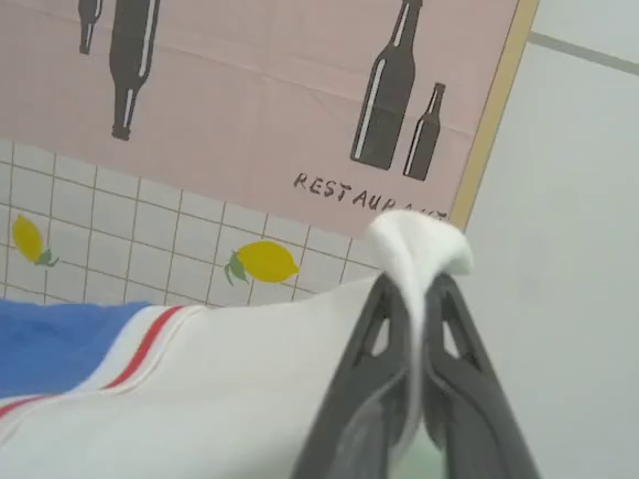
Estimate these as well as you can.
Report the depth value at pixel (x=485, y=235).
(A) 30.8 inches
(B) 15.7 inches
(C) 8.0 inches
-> (A)
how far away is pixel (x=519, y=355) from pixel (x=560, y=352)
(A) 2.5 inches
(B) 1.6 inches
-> (A)
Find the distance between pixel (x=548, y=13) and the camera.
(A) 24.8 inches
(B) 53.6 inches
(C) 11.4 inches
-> (A)
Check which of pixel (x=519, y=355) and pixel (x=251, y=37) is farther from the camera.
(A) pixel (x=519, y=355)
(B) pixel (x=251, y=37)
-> (A)
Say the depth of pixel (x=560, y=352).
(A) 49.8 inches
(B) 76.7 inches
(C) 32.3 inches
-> (C)
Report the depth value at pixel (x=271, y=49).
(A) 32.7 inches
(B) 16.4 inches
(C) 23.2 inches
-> (C)
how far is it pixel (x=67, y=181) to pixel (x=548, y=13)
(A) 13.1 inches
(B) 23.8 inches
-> (B)
